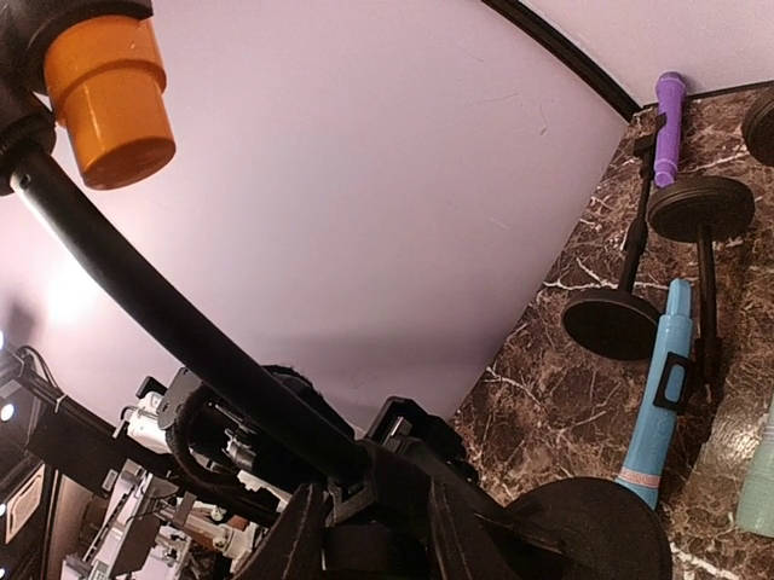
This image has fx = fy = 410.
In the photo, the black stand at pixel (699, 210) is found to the right of the gripper.
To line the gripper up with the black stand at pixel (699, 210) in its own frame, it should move 0.28m right and 0.03m up.
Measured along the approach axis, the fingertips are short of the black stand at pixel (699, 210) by 0.23m.
